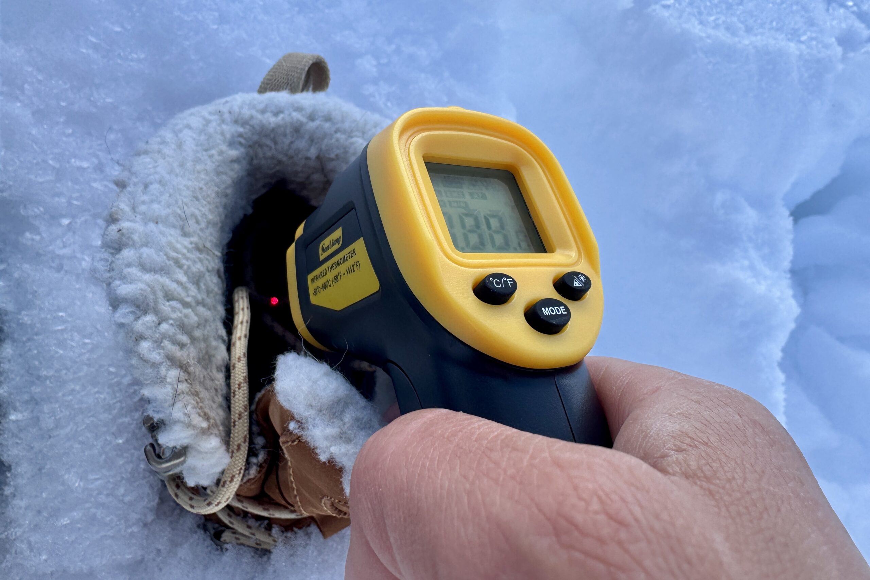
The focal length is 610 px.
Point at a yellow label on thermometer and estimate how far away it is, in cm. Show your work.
Position in the image: (344, 278)
Endpoints: (312, 303), (368, 257)
Span in the image = sqrt((368 - 312)**2 + (303 - 257)**2) = 72 px
Physical span ~ 1.8 cm
Depth = focal length * physical span / span in the image = 610 * 1.8 / 72 = 15.2 cm
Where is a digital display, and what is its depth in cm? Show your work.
Position in the image: (485, 210)
Endpoints: (426, 162), (542, 253)
Span in the image = sqrt((542 - 426)**2 + (253 - 162)**2) = 147 px
Physical span ~ 3.7 cm
Depth = focal length * physical span / span in the image = 610 * 3.7 / 147 = 15.4 cm
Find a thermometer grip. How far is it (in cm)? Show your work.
Position in the image: (509, 397)
Endpoints: (390, 376), (603, 413)
Span in the image = sqrt((603 - 390)**2 + (413 - 376)**2) = 216 px
Physical span ~ 4.4 cm
Depth = focal length * physical span / span in the image = 610 * 4.4 / 216 = 12.4 cm
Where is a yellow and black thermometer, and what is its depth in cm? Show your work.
Position in the image: (459, 274)
Endpoints: (355, 162), (608, 443)
Span in the image = sqrt((608 - 355)**2 + (443 - 162)**2) = 378 px
Physical span ~ 8.6 cm
Depth = focal length * physical span / span in the image = 610 * 8.6 / 378 = 13.9 cm
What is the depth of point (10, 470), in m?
0.15
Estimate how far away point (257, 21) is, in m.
0.23
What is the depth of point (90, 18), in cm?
18.9
